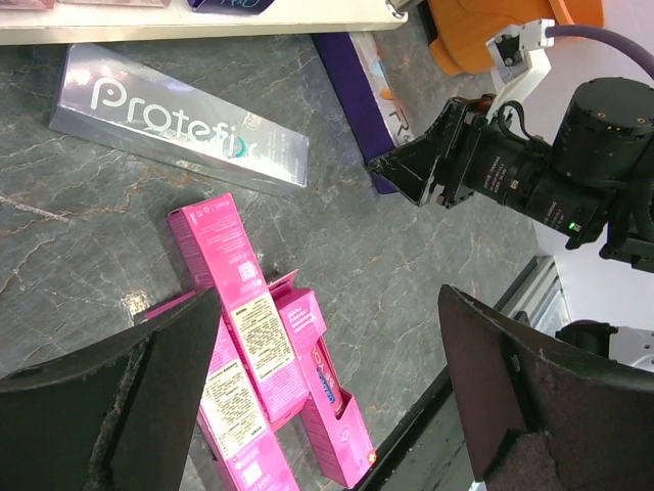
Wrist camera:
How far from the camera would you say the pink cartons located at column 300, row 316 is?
0.307 meters
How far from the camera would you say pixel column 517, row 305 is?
0.653 meters
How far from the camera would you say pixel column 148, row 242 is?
0.266 meters
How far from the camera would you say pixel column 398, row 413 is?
0.418 meters
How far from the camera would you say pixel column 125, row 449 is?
0.083 meters
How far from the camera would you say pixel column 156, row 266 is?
0.268 meters
